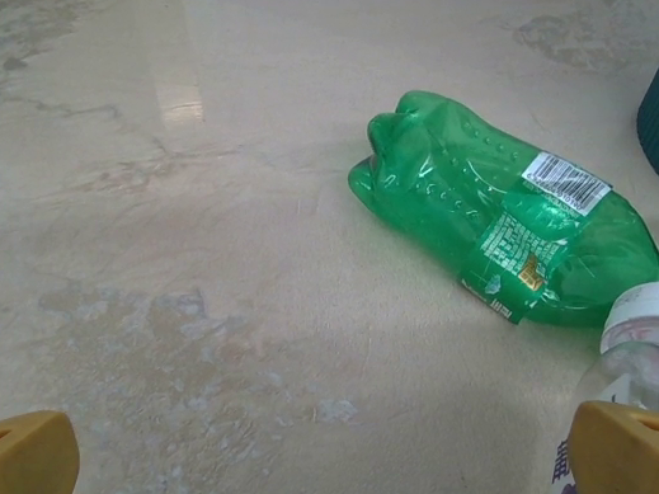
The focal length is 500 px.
**Question:** How much distance lies between point (x=123, y=302) and the green bottle at (x=502, y=207), point to point? (Unit: meters)
**Answer:** 0.167 m.

**Question:** How far are point (x=295, y=483) and point (x=498, y=212) from each other? (Unit: meters)
**Answer:** 0.131 m.

**Question:** whether point (x=8, y=128) is farther from the viewer than the green bottle at (x=502, y=207)
Return a boolean.
**Answer:** True

